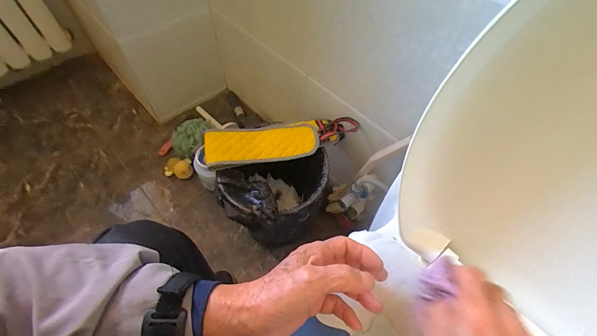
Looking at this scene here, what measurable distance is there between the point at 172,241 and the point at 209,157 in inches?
10.33

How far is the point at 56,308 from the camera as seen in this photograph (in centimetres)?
24.4

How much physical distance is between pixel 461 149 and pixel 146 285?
32.0 cm

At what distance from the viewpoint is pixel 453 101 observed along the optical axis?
25.4cm

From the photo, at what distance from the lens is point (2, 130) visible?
0.978 meters

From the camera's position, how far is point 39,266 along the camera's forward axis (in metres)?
0.259

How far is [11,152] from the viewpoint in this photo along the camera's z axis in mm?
1010

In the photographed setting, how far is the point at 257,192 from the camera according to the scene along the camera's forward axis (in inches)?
24.27

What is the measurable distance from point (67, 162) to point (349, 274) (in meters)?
1.085

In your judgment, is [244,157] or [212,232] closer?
[244,157]

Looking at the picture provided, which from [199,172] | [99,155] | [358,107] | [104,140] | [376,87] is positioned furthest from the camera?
[104,140]

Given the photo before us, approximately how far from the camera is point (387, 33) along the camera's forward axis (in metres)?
0.486

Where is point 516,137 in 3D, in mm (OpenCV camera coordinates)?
(199, -27, 271)

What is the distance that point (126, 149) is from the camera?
0.930 m

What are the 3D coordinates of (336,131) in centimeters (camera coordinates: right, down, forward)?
(8.9, -8.4, 68.9)

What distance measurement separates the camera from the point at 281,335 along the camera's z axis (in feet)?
0.891

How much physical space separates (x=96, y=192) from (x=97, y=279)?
0.740m

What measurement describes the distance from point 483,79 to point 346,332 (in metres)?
0.290

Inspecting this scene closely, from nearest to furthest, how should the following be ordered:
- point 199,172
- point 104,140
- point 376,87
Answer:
point 376,87, point 199,172, point 104,140

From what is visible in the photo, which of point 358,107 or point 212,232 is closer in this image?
point 358,107

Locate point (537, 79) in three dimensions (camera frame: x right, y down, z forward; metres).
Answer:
(0.187, -0.070, 0.233)

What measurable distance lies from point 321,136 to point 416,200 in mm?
352

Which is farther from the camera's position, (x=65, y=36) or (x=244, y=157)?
(x=65, y=36)
